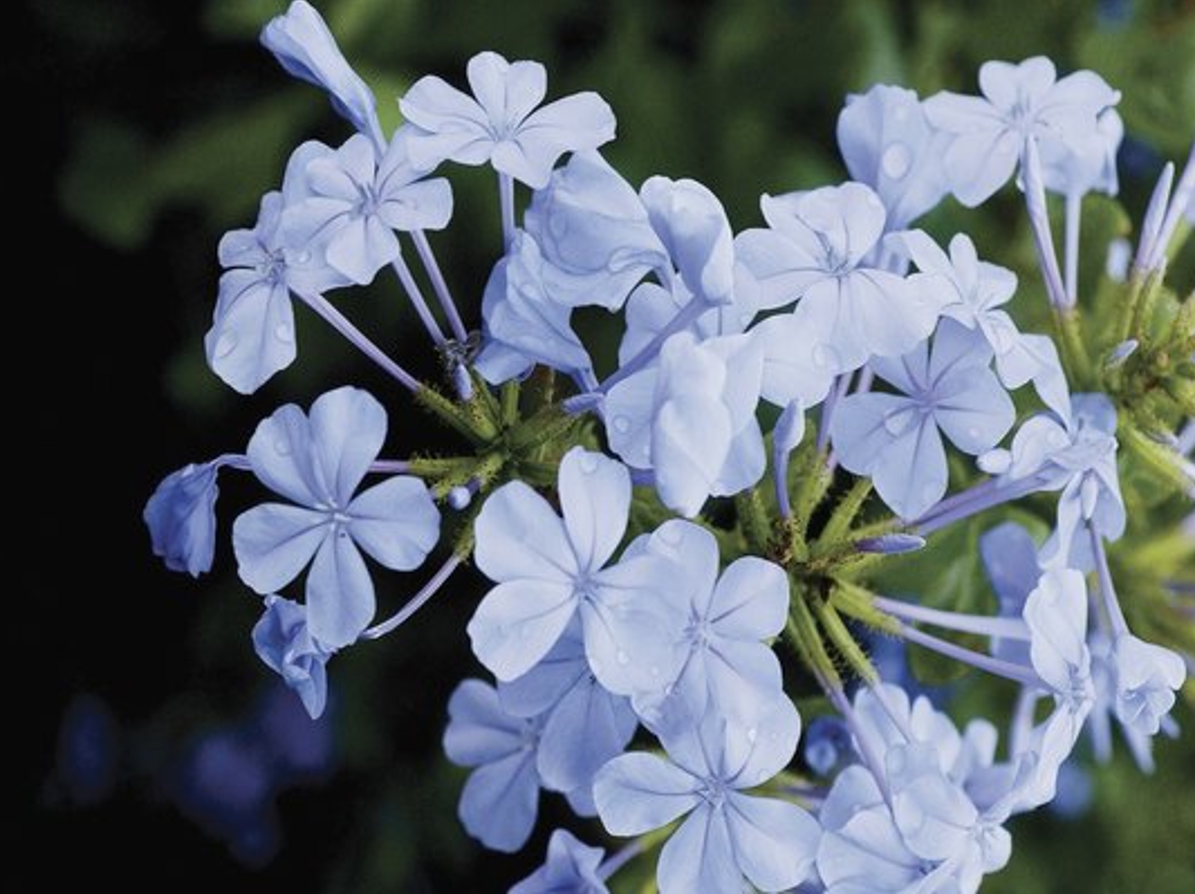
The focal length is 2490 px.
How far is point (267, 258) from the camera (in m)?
0.26
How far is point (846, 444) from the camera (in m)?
0.26
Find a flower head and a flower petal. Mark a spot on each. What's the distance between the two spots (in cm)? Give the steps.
Flower head: pixel (330, 511), depth: about 24.7 cm
Flower petal: pixel (339, 590), depth: about 24.4 cm
Difference in the image plane: about 0.8 cm
Depth difference = 24.7 - 24.4 = 0.3 cm
Straight-line distance = sqrt(difference in the image plane^2 + depth difference^2) = sqrt(0.8^2 + 0.3^2) = 0.9 cm
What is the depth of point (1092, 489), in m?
0.26
